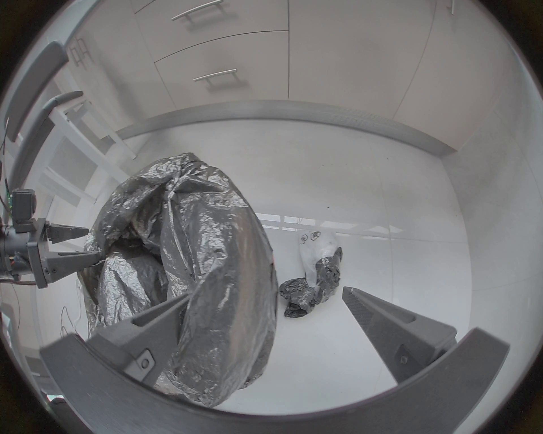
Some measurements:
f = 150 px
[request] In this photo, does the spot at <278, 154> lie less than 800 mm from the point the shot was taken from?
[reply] yes
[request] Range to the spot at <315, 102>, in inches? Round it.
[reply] around 16 in
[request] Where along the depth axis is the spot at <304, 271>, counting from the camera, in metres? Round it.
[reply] around 0.32 m
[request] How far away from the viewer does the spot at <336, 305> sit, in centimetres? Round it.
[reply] around 29 cm
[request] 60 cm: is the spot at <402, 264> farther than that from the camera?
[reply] no
